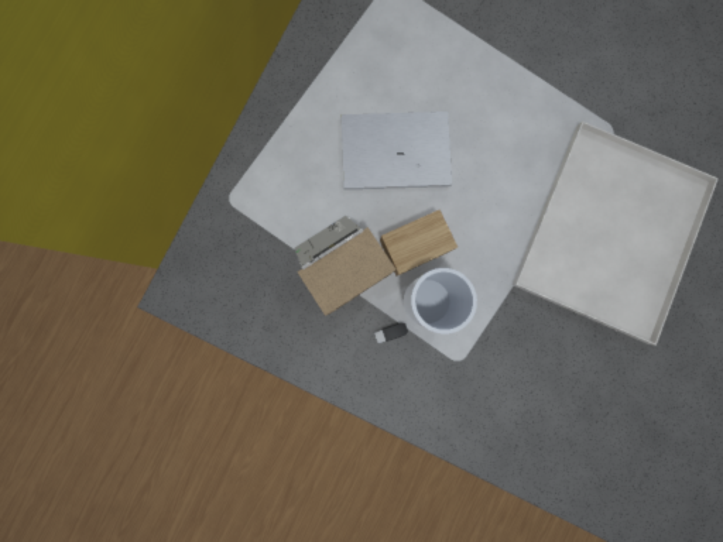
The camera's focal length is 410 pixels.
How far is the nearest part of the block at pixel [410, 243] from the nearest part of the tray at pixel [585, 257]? ~10.5 cm.
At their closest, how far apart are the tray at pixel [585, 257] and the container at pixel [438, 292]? ~9.3 cm.
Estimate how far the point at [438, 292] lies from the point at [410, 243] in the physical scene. ~9.4 cm.
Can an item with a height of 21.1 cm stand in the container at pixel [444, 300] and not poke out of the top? Nope.
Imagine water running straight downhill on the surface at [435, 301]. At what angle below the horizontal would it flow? ~0 degrees.
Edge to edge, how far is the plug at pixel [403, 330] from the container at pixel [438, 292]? ~1.0 cm.
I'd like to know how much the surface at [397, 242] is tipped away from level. ~0 degrees.
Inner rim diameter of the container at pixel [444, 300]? ~7.1 cm.
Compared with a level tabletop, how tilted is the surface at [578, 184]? ~0 degrees.
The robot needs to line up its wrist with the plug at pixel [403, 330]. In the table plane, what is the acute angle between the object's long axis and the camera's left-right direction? ~19 degrees.
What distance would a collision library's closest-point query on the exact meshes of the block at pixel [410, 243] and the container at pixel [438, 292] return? ~1.5 cm.
